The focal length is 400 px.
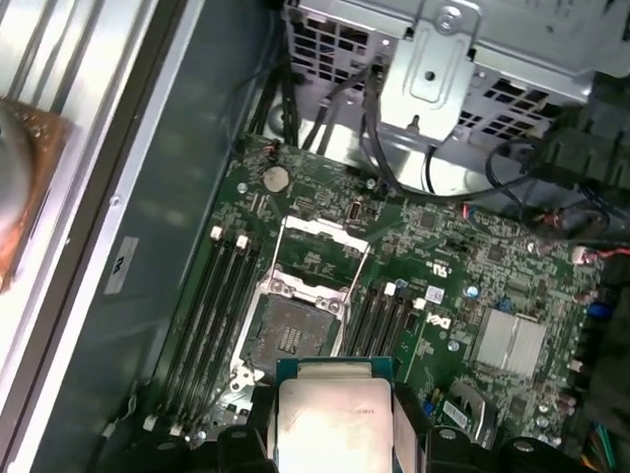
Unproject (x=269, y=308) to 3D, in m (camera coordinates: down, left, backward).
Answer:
(0.055, 0.035, -0.307)

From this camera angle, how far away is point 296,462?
146 mm

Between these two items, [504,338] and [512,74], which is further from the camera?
[504,338]

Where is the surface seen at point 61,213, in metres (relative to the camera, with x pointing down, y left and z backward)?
(-0.019, 0.213, -0.334)

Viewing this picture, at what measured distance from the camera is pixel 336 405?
14.8 cm

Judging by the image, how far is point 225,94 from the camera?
26.7 cm

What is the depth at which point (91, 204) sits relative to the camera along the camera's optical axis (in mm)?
164

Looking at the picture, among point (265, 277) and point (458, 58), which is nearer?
point (458, 58)

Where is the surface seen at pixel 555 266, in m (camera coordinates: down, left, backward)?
(0.023, -0.188, -0.314)

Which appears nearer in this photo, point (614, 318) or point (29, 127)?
point (614, 318)

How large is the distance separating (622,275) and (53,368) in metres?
0.362

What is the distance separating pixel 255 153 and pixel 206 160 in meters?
0.053

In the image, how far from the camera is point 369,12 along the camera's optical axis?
0.245 m

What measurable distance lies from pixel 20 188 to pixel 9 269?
2.67 inches

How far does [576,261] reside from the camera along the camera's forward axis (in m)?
0.312

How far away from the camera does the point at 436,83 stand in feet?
0.787

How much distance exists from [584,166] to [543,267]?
9.8cm

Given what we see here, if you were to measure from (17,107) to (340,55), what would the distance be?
0.887ft

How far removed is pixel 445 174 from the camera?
1.092ft

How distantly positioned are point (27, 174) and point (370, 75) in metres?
0.279

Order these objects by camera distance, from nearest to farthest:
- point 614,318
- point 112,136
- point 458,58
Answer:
point 112,136, point 458,58, point 614,318

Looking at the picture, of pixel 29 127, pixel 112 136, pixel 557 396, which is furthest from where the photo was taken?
pixel 29 127

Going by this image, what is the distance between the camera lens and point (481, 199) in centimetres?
32.9
